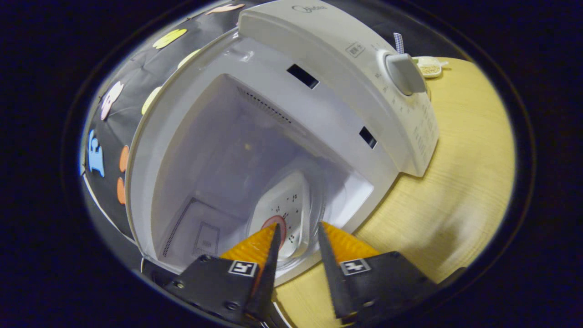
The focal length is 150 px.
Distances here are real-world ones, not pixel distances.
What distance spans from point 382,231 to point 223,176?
1.261 feet

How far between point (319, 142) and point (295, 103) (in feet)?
0.139

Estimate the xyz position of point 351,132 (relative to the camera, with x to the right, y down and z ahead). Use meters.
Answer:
(0.048, -0.033, 0.109)

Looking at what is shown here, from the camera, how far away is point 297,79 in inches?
3.24

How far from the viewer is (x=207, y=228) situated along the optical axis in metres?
0.312

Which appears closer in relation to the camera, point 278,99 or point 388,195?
point 278,99

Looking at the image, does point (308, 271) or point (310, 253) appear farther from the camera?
point (308, 271)

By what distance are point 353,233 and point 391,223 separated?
5.4 centimetres

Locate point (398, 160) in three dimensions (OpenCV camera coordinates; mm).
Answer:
(114, -9, 126)

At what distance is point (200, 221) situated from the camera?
310mm

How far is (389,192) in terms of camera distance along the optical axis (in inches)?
6.32

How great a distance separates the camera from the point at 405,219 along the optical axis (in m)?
0.120

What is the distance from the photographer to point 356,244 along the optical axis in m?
0.087

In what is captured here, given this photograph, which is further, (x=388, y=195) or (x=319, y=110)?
(x=388, y=195)

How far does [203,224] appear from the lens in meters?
0.311

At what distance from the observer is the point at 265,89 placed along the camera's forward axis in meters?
0.081

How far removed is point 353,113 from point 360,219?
131 millimetres
